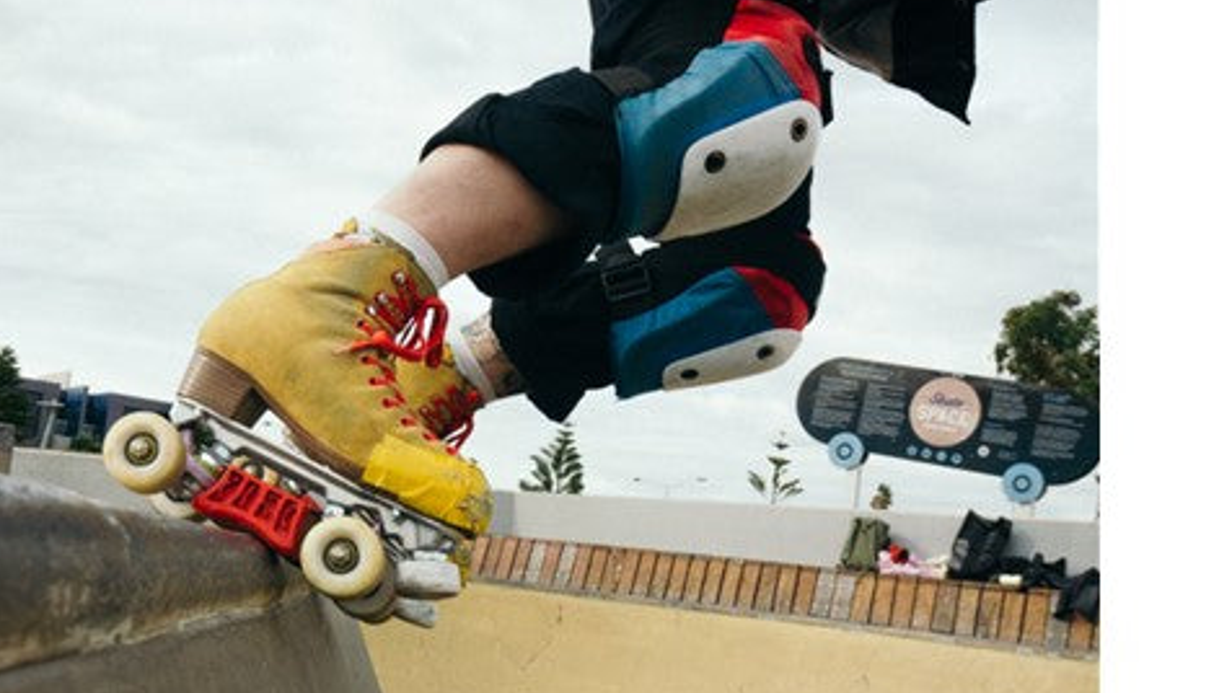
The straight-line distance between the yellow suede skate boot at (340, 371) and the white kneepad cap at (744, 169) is 33 cm.
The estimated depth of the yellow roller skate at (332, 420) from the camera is 119 cm.
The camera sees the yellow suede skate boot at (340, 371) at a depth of 119 cm.
